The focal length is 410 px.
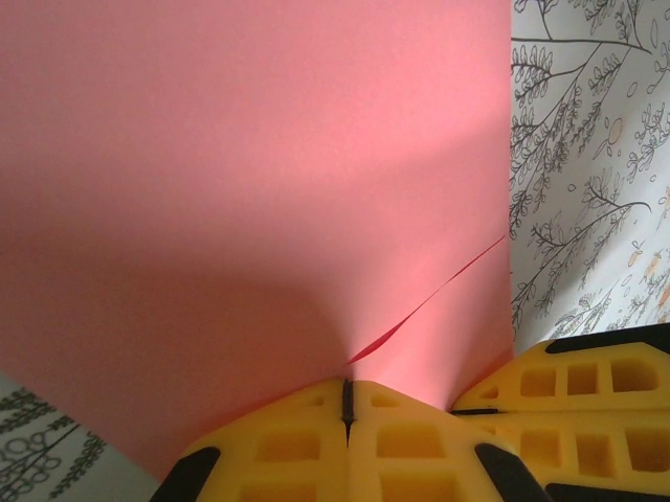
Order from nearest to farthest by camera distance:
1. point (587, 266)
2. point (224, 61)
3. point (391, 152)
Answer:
1. point (224, 61)
2. point (391, 152)
3. point (587, 266)

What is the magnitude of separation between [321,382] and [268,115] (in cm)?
5.6

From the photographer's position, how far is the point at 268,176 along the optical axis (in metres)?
0.07

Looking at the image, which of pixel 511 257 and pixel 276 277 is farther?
pixel 511 257

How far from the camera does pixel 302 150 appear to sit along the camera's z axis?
6.7cm

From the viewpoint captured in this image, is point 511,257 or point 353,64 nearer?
point 353,64

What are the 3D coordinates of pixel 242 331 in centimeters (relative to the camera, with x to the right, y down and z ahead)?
(-1.7, 1.4, 7.2)

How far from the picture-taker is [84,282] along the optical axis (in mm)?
54

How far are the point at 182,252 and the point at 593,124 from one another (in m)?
0.13

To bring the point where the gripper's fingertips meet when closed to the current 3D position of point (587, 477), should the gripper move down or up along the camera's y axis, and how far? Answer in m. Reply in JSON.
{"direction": "down", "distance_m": 0.017}

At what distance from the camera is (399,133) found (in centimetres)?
7.8

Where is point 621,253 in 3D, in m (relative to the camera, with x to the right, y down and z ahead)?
(0.129, 0.001, 0.184)

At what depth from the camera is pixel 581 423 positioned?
0.334 ft

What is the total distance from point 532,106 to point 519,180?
0.02m

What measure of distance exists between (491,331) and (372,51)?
9.3cm

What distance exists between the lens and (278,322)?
7.6cm

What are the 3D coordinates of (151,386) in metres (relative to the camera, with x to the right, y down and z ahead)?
(-0.030, 0.022, 0.065)

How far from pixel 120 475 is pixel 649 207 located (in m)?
0.22

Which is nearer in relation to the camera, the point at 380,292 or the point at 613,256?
the point at 380,292

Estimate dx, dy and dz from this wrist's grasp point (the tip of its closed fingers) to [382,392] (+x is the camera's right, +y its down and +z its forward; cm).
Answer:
(0.7, -0.6, -1.1)

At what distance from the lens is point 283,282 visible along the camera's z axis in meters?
0.07

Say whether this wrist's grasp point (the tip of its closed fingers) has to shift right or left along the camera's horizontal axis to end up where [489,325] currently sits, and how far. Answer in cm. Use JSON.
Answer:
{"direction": "right", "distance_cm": 4.5}

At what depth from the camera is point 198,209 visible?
0.197 ft

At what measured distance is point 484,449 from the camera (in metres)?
0.06

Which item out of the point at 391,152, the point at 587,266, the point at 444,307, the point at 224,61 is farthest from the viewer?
the point at 587,266

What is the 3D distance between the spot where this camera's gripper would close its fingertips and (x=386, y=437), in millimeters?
24

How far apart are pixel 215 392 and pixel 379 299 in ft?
0.13
